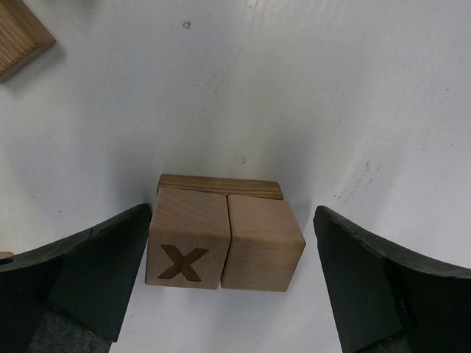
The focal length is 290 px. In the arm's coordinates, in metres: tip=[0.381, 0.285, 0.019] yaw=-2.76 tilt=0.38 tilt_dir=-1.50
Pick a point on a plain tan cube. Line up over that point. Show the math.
Plain tan cube: pixel (268, 243)
Spot straight below the gripper: (231, 210)
Gap right in the picture: about 0.012 m
Gap up in the picture: about 0.011 m (measured parallel to the ground, though from here the point appears below the landing spot)
Picture right, in the arm's axes = (cos(yaw), sin(yaw)) = (cos(-2.76), sin(-2.76)) = (-0.928, -0.372)
Picture up, in the arm's axes = (-sin(yaw), cos(yaw)) = (0.372, -0.928)
Move = gap right * picture right + gap up * picture up = 0.012 * (-0.928, -0.372) + 0.011 * (0.372, -0.928) = (-0.007, -0.015) m
New position = tip + move = (0.381, 0.285) + (-0.007, -0.015) = (0.374, 0.270) m
Distance to move = sqrt((-0.007)^2 + (-0.015)^2) = 0.017 m
Lined up already (within 0.02 m)? 0.017 < 0.02, so yes
